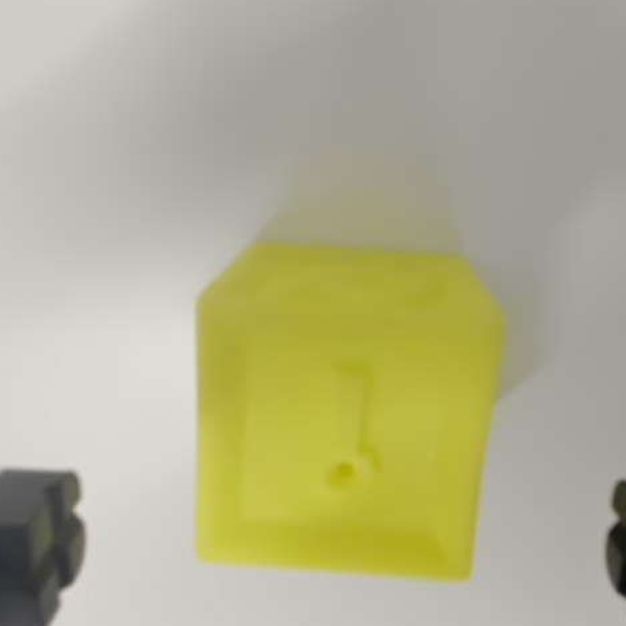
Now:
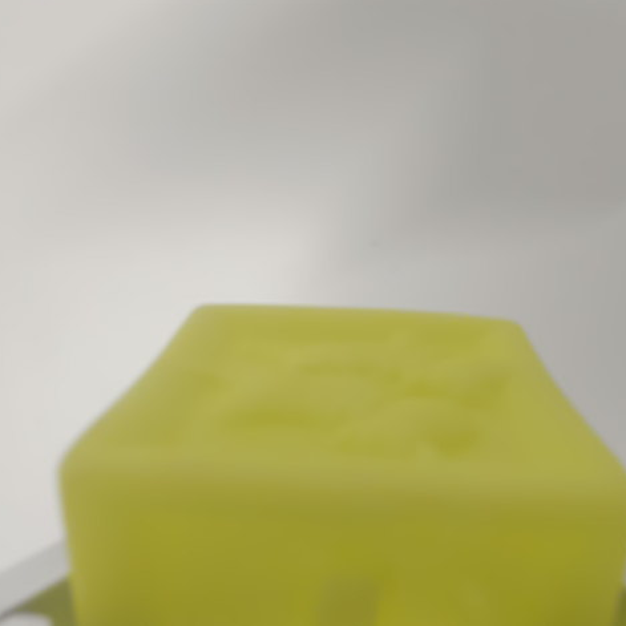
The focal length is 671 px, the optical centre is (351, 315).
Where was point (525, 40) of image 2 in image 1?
[585, 26]
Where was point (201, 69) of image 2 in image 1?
[152, 54]
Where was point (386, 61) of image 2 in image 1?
[399, 50]
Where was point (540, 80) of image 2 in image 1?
[602, 79]
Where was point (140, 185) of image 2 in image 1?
[72, 205]
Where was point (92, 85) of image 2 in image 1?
[7, 73]
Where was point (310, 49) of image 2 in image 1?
[298, 31]
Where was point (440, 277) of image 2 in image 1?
hidden
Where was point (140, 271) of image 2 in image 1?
[72, 316]
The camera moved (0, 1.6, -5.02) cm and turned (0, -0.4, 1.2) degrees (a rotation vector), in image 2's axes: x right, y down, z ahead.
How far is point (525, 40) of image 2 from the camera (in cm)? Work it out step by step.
In image 1: (585, 26)
Lens distortion: small
Corrected for the turn = (585, 26) rotated by (0, 0.4, -1.2) degrees = (584, 20)
Disparity in x = 584 - 525 = 59 px
Pixels from centre = 584 - 351 = 233 px
Depth = (focal length × move right - pixels from centre × move ahead) / disparity = (671 × 0 - 233 × (-5.02)) / 59 = (0 - (-1169.66)) / 59 = 1169.66 / 59 = 19.8 cm
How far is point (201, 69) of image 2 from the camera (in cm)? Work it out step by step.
In image 1: (152, 54)
Lens distortion: small
Corrected for the turn = (152, 54) rotated by (0, 0.4, -1.2) degrees = (152, 59)
Disparity in x = 152 - 201 = -49 px
Pixels from centre = 152 - 351 = -199 px
Depth = (focal length × move right - pixels from centre × move ahead) / disparity = (671 × 0 - (-199) × (-5.02)) / (-49) = (0 - 998.98) / (-49) = -998.98 / (-49) = 20.4 cm
